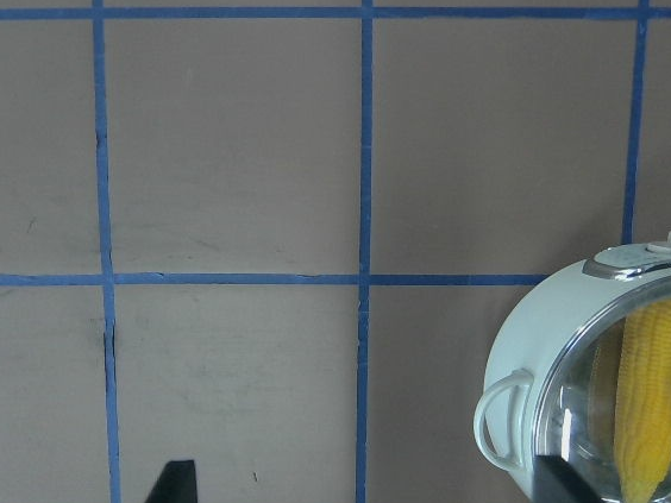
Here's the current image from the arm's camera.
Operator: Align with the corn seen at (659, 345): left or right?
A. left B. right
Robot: B.
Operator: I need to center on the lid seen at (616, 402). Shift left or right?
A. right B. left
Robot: A.
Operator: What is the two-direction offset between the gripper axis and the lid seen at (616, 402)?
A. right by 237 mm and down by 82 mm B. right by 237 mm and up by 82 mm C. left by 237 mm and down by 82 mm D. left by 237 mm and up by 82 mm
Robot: A.
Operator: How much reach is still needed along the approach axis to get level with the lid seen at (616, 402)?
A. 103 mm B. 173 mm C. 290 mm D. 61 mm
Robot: C.
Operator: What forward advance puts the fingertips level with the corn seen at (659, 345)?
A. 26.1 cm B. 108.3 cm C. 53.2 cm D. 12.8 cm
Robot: A.
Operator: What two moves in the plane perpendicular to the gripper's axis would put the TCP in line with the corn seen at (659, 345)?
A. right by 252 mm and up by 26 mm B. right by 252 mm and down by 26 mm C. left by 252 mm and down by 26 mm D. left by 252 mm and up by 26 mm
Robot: B.
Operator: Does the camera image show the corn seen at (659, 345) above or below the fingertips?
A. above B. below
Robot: A.
